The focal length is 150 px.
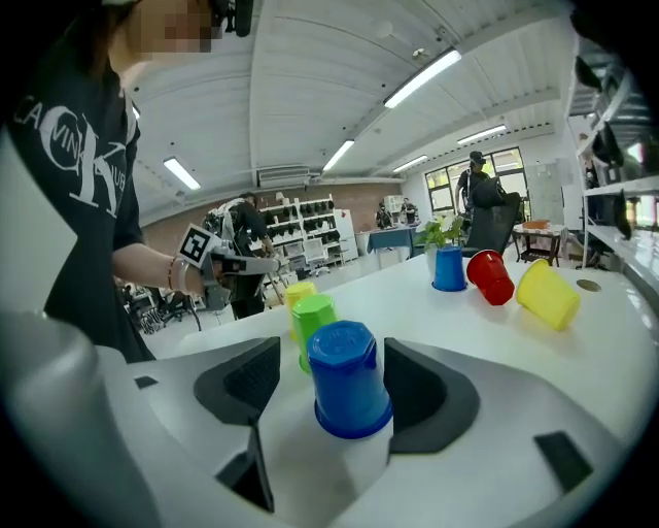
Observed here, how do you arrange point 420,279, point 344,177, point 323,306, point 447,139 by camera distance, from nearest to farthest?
point 323,306 < point 420,279 < point 447,139 < point 344,177

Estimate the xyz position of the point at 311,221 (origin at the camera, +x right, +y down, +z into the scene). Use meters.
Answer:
(-0.499, -1.145, 4.102)

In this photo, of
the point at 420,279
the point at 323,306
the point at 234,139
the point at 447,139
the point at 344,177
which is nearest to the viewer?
the point at 323,306

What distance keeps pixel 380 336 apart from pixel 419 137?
474.3 centimetres

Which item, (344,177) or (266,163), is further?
(344,177)

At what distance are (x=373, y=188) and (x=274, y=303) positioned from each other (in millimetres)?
5078

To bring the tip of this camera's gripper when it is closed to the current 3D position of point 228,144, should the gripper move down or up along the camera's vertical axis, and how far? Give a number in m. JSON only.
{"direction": "up", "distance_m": 2.189}

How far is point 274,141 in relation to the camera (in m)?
2.467

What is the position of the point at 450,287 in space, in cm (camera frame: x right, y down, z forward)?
(22.9, 4.5, 25.2)

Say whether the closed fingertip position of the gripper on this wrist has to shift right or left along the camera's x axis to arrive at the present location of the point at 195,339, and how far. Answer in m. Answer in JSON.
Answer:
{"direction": "left", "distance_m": 0.301}

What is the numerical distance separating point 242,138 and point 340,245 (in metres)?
3.391

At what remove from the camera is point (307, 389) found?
0.143 metres

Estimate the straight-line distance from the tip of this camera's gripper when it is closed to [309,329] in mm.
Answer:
50

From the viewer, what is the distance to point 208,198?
3.393 meters

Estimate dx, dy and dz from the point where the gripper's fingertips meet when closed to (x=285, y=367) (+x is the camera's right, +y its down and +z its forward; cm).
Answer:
(-5.1, 8.4, 7.3)

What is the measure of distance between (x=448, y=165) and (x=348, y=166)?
3414 millimetres

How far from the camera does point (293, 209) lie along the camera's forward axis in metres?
3.886

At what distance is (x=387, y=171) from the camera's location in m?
4.826

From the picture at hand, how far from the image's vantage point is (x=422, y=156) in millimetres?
3415

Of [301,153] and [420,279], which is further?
[301,153]

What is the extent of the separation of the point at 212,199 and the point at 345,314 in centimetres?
482.0

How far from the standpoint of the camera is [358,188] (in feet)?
16.162

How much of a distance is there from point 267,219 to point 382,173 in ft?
13.949

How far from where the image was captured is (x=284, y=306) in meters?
0.380

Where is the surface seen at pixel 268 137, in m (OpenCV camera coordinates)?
(-1.136, -2.320, 2.300)

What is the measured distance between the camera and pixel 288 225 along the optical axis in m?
3.854
